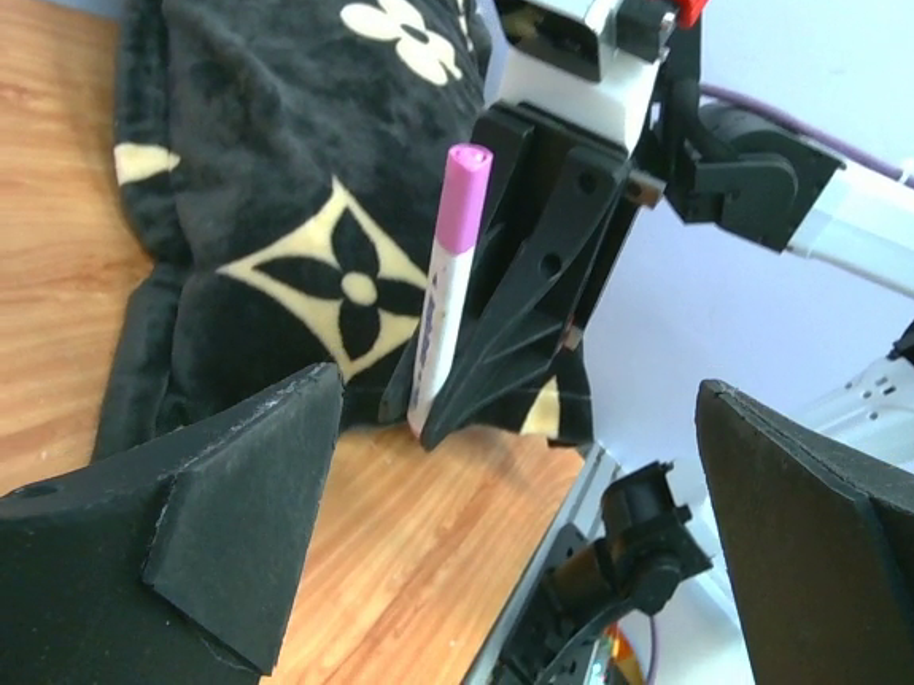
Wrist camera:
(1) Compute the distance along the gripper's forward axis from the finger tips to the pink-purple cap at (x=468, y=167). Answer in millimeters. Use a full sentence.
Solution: To be level with the pink-purple cap at (x=468, y=167), the gripper must still advance 55 mm.
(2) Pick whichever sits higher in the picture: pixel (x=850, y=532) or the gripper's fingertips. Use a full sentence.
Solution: The gripper's fingertips are higher in the picture.
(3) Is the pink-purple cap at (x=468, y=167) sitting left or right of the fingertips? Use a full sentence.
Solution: The lateral correction needed for the pink-purple cap at (x=468, y=167) is to the left.
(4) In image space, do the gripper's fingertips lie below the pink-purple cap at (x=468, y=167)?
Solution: Yes.
